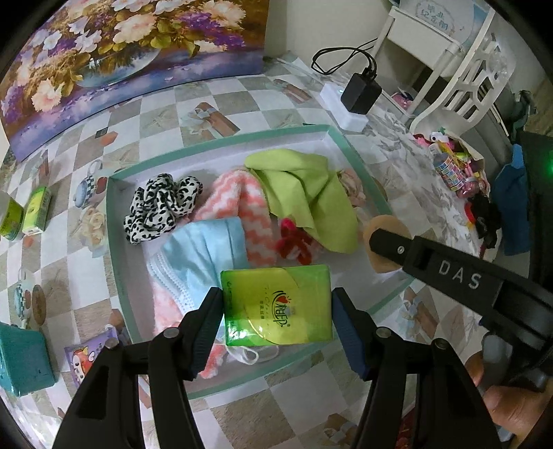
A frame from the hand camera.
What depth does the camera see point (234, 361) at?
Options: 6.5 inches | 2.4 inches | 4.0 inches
6.5 inches
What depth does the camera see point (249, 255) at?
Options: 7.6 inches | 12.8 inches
7.6 inches
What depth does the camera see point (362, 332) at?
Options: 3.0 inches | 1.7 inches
3.0 inches
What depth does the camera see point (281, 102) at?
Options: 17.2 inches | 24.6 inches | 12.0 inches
12.0 inches
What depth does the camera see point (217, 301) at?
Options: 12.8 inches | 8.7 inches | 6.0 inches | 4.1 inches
4.1 inches
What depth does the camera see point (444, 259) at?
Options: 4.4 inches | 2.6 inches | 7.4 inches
2.6 inches
